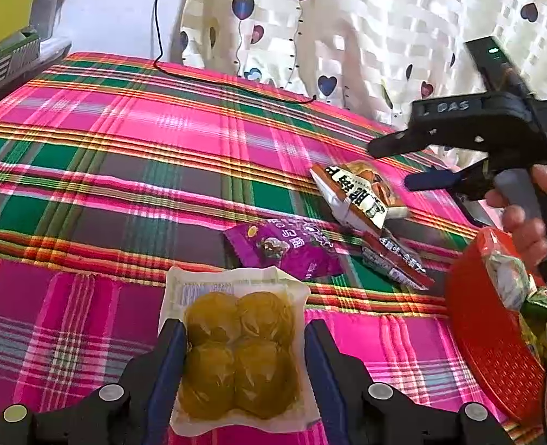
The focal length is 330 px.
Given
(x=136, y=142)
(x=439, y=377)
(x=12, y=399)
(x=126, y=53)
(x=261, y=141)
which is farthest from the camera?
(x=126, y=53)

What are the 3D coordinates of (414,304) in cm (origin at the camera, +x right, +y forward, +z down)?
(11.9, 25.4, 6.6)

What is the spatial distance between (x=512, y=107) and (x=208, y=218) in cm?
22.9

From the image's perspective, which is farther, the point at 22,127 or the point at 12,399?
the point at 22,127

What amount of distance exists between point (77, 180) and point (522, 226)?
32.6 cm

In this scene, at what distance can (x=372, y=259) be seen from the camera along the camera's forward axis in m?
0.26

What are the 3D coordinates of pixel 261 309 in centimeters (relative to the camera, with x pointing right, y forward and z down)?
(-0.4, 12.3, 3.3)

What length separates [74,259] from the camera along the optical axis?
17.2cm

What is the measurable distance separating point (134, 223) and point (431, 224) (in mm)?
339

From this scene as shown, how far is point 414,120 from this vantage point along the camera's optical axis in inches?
8.33

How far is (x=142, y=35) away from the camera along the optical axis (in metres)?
0.60

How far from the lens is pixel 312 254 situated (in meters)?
0.21

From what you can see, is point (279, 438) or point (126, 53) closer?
point (279, 438)

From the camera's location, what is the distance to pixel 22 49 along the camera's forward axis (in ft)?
1.17

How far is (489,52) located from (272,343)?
25.6cm

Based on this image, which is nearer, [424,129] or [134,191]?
[424,129]

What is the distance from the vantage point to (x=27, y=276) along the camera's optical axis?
0.15 metres

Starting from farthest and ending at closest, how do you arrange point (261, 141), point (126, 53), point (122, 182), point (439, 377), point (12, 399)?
point (126, 53)
point (261, 141)
point (122, 182)
point (439, 377)
point (12, 399)

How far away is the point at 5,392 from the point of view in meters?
0.10

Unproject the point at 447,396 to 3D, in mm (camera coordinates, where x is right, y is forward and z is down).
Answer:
(129, 192, 121)

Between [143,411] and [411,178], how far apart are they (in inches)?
12.41

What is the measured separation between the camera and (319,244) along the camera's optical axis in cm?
20.9

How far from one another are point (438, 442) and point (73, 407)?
0.09 metres
